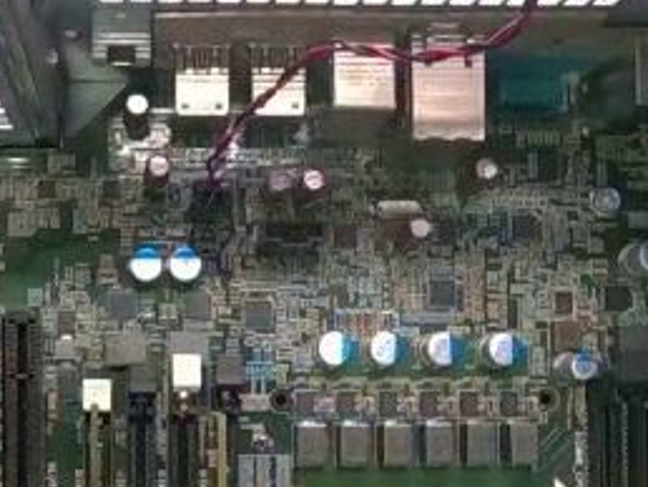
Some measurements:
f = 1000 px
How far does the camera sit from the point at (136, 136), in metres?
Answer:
Maybe 0.248 meters.
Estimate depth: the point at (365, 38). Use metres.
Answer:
Roughly 0.235 meters from the viewpoint.
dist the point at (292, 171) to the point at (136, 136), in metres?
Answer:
Around 0.039 meters.
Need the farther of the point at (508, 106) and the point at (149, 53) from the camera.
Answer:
The point at (508, 106).
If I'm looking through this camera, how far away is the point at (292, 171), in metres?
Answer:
0.247 meters.
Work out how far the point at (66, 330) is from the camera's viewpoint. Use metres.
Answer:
About 0.239 meters.
